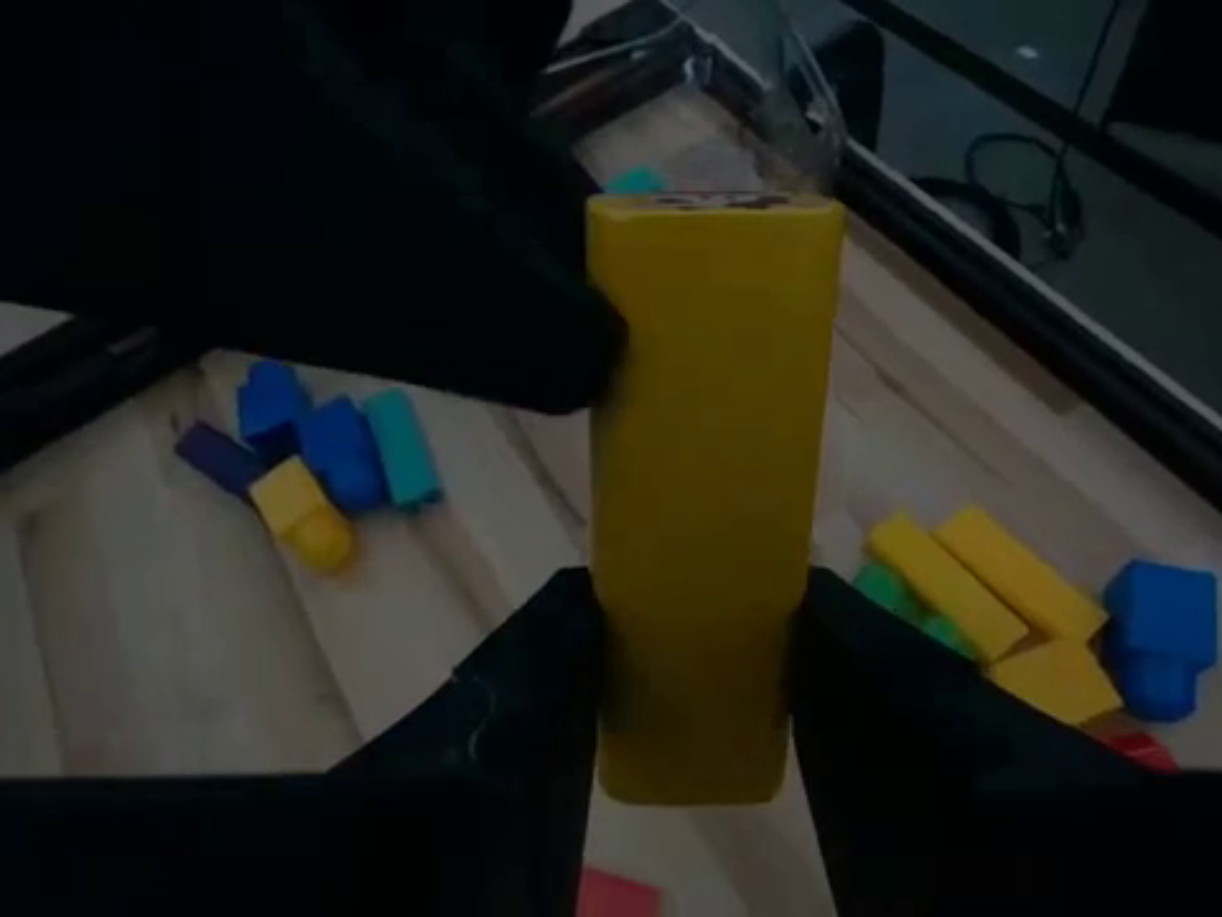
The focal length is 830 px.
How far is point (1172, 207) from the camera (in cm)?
153.2
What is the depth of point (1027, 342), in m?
0.434
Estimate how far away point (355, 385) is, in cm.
50.1
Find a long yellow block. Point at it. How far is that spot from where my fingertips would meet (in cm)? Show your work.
Where the fingertips would meet: pixel (696, 605), depth ≈ 10.9 cm
Long yellow block: pixel (714, 459), depth ≈ 8.5 cm
Ahead = object depth - fingertip depth = 8.5 - 10.9 = -2.4 cm
Right of the fingertips ≈ -0.1 cm
Down from the fingertips ≈ -1.9 cm
Distance = √(ahead² + right² + down²) = √((-2.4)² + (-0.1)² + (-1.9)²) = 3.1 cm
